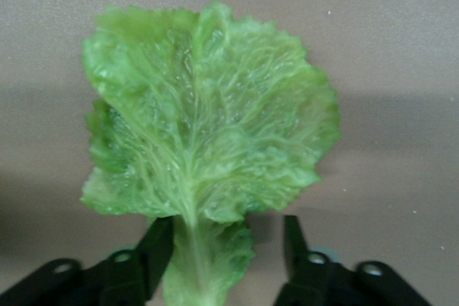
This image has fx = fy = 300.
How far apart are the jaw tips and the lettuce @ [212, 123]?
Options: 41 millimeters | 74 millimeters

74 millimeters

